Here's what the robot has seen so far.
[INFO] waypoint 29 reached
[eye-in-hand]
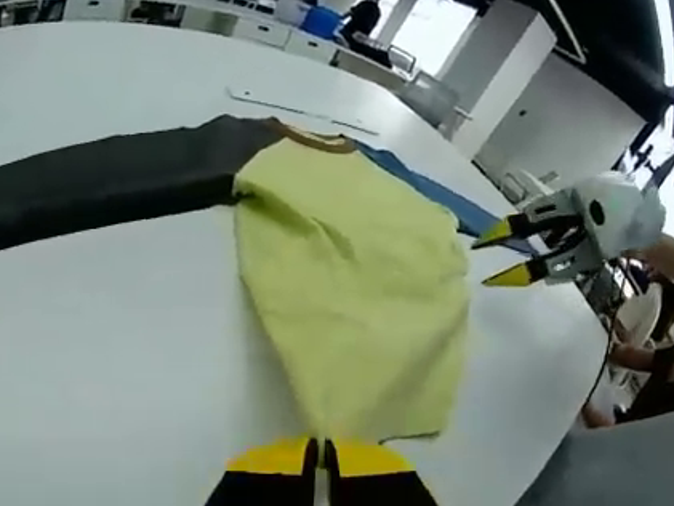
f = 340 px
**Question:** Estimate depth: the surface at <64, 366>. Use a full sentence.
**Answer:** Measured from the camera, the surface at <64, 366> is 118 mm away.

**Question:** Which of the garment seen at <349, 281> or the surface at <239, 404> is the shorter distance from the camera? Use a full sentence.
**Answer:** Between the surface at <239, 404> and the garment seen at <349, 281>, the nearer to the camera turns out to be the surface at <239, 404>.

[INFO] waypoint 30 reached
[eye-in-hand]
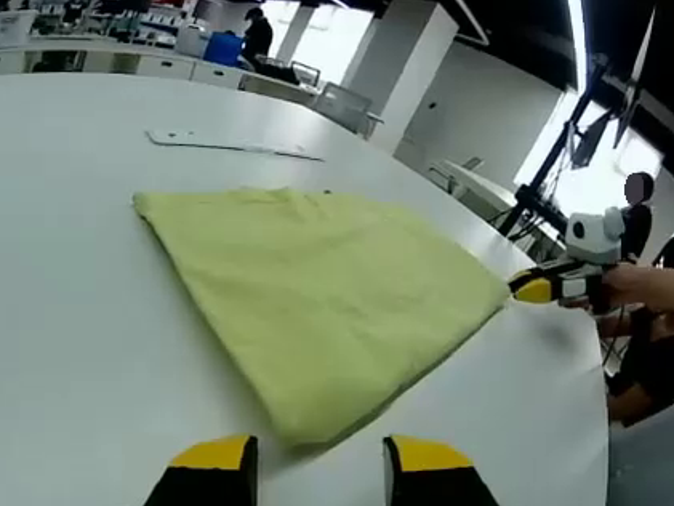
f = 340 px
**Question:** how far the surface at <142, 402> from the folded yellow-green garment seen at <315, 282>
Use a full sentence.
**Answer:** The real-world distance between the surface at <142, 402> and the folded yellow-green garment seen at <315, 282> is approximately 142 mm.

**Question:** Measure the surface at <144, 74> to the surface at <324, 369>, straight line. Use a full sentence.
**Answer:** A string stretched from the surface at <144, 74> to the surface at <324, 369> would measure 2306 mm.

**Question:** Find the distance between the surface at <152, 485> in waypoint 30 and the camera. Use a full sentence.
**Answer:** Relative to the camera, the surface at <152, 485> in waypoint 30 sits at a depth of 84 mm.

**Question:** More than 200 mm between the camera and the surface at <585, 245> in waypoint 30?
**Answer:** yes

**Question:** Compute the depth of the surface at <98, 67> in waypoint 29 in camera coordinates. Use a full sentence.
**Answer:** The distance from the camera to the surface at <98, 67> in waypoint 29 is 367 mm.

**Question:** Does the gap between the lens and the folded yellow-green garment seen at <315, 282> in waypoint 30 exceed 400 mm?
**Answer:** no

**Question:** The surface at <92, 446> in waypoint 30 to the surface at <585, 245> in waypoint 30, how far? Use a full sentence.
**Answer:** The segment joining the surface at <92, 446> in waypoint 30 and the surface at <585, 245> in waypoint 30 has a length of 510 mm.

